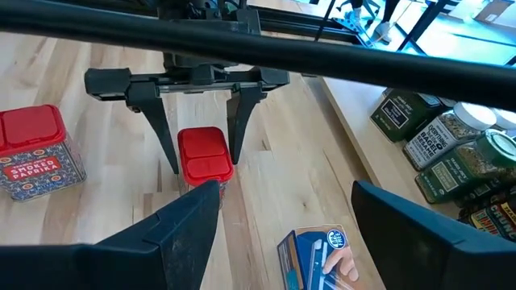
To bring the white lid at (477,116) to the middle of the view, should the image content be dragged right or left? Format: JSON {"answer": "left"}
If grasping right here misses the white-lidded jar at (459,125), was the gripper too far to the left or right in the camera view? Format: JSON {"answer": "left"}
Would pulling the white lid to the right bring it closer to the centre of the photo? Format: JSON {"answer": "no"}
